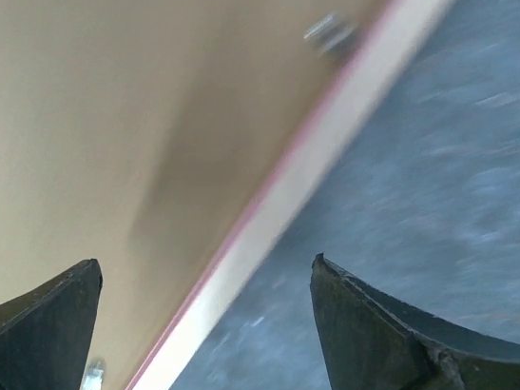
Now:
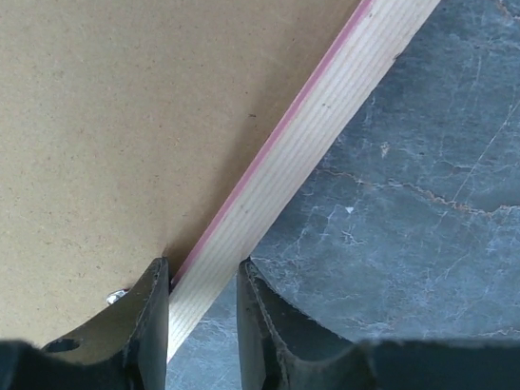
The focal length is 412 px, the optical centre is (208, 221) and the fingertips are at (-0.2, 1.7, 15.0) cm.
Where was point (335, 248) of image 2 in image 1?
[248, 350]
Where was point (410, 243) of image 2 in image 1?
[304, 342]
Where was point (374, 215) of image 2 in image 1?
[278, 323]
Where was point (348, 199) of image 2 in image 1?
[257, 313]
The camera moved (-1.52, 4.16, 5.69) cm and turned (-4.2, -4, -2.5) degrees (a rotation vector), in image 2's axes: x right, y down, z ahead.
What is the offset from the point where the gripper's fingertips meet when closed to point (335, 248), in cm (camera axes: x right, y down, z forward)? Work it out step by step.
Same point in image 1: (248, 350)
Lens distortion: small
With the camera's turn undone = (248, 350) rotated by (4.2, 4, 2.5) degrees = (271, 321)
Parallax in y = 321 − 248 = 73 px
Pixels from centre = 321 − 221 = 100 px
Depth = (focal length × move down − pixels from centre × move ahead) / parallax = (412 × 4.16 − 100 × 5.69) / 73 = (1713.92 − 569) / 73 = 1144.92 / 73 = 15.7 cm
Right of the camera = (x − centre x) × depth / focal length = (335 − 208) × 15.7 / 412 = 4.8 cm
Down from the camera = (y − centre y) × depth / focal length = (248 − 221) × 15.7 / 412 = 1.0 cm
Offset = (right, down, depth) − fingertips = (4.8, 1.0, 15.7) − (-0.2, 1.7, 15.0) = (5.0, -0.7, 0.7) cm
Is that point where the fingertips would close? maybe
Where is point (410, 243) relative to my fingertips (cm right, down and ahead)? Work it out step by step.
Same point in image 1: (304, 342)
Lens distortion: small
With the camera's turn undone = (304, 342) rotated by (4.2, 4, 2.5) degrees = (328, 316)
Parallax in x = 328 − 410 = -82 px
Pixels from centre = 328 − 208 = 120 px
Depth = (focal length × move right − pixels from centre × move ahead) / parallax = (412 × (-1.52) − 120 × 5.69) / (-82) = (-626.24 − 682.8) / (-82) = -1309.04 / (-82) = 16.0 cm
Right of the camera = (x − centre x) × depth / focal length = (410 − 208) × 16.0 / 412 = 7.8 cm
Down from the camera = (y − centre y) × depth / focal length = (243 − 221) × 16.0 / 412 = 0.9 cm
Offset = (right, down, depth) − fingertips = (7.8, 0.9, 16.0) − (-0.2, 1.7, 15.0) = (8.0, -0.8, 1.0) cm
Is that point where the fingertips would close? no
